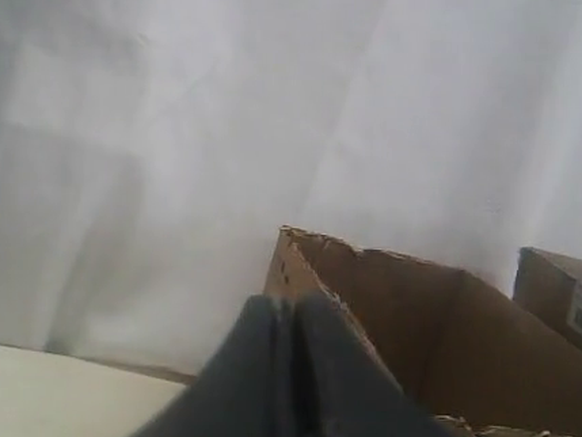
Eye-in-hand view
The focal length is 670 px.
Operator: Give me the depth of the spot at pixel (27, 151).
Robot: approximately 59cm
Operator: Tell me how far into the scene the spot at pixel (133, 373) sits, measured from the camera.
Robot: approximately 66cm
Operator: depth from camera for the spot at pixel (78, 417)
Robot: approximately 57cm
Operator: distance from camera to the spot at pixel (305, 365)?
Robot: approximately 9cm
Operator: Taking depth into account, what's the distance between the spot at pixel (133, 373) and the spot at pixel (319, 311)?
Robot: approximately 59cm
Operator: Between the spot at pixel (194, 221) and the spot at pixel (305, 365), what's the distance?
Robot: approximately 55cm
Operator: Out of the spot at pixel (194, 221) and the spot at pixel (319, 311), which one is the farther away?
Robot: the spot at pixel (194, 221)
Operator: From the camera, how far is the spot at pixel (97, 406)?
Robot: approximately 59cm
